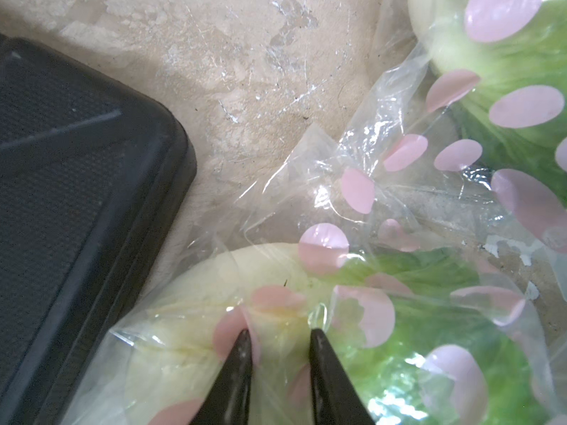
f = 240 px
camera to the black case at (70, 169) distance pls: 8.8 centimeters
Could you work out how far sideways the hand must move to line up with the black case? left 7.9 centimeters
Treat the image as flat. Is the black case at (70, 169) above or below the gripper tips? above
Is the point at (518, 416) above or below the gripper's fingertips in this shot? below
